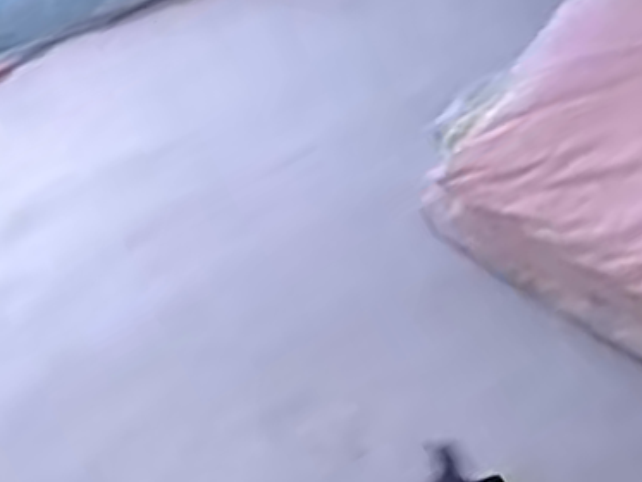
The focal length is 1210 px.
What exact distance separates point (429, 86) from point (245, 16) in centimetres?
28.5

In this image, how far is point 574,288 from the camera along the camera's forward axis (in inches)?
53.36

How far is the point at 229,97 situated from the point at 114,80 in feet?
0.542

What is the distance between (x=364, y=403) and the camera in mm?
1409

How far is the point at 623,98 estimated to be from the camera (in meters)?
1.384

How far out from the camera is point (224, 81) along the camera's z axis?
66.65 inches

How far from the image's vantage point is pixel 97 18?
1.639 meters

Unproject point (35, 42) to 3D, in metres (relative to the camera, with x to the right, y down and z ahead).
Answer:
(-0.385, -0.269, 1.601)

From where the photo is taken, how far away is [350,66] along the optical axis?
67.93 inches

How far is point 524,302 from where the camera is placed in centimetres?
140.6

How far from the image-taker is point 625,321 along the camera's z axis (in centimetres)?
133.3

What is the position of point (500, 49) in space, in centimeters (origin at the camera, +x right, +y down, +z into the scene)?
(25.7, -28.0, 181.0)

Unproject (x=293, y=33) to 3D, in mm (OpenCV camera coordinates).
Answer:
(-41, -297, 1738)

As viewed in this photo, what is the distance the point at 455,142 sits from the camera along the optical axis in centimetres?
147.0

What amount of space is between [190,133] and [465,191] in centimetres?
43.5
